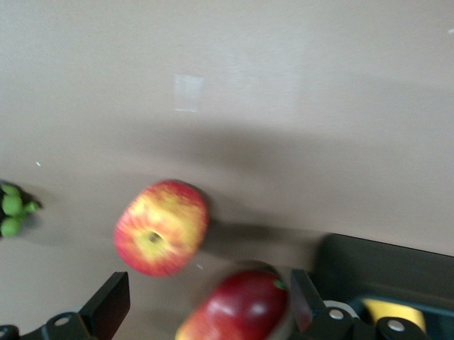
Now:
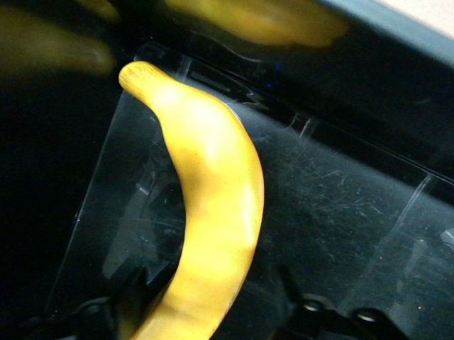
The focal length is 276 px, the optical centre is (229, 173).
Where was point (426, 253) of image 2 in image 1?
out of view
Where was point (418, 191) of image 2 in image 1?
out of view
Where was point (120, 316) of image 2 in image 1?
on the gripper
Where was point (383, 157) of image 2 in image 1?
out of view
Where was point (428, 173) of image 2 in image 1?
out of view
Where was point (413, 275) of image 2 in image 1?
out of view
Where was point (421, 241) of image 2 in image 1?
out of view
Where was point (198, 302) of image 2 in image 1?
out of view
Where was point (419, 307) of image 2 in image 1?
out of view
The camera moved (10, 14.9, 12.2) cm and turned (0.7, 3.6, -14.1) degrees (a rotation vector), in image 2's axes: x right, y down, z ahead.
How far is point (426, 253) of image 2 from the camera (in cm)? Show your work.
Match in image 1: out of view, so can't triangulate
Depth by eye ≈ 15.3 cm
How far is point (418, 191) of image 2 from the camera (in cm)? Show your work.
Match in image 1: out of view, so can't triangulate
Depth by eye ≈ 14.6 cm
